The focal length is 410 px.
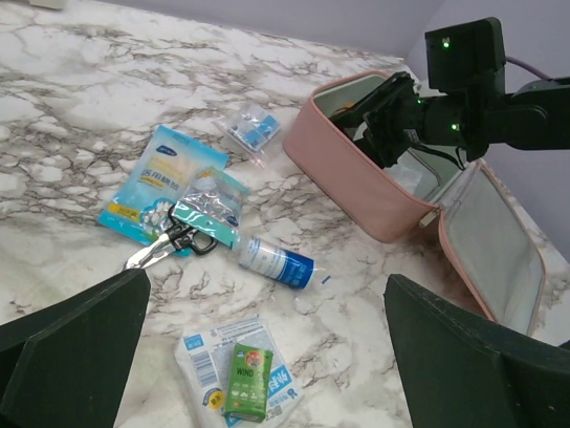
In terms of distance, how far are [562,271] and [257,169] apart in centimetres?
58.4

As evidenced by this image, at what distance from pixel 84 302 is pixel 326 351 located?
1.156ft

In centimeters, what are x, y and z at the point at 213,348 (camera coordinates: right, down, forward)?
(-6.3, 11.8, 35.3)

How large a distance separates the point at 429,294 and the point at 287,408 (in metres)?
0.278

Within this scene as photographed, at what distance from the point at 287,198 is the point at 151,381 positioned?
28.6 centimetres

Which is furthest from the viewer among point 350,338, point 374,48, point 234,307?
point 374,48

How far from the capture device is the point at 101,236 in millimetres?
397

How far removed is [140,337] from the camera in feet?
1.157

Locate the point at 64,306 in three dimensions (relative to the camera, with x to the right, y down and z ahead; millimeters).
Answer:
(-56, 24, 102)

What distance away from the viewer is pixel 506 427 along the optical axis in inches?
2.67

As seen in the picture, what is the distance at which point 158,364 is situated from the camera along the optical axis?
0.344 m

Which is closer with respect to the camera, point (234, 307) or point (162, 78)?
point (234, 307)

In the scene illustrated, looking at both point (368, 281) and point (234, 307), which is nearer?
point (234, 307)

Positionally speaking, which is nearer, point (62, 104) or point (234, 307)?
point (234, 307)

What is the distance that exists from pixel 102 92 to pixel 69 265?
25.5 centimetres

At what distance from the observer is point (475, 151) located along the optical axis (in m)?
0.452

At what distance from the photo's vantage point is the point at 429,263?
1.909ft

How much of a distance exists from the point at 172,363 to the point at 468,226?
16.49 inches

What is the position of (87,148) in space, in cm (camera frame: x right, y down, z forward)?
(-22.0, -7.3, 45.6)

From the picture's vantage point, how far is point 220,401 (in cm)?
33.2

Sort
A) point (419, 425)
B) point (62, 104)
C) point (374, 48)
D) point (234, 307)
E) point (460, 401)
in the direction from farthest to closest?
point (374, 48), point (62, 104), point (234, 307), point (419, 425), point (460, 401)

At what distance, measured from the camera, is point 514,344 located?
8.2 centimetres

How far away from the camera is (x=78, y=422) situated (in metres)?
0.096
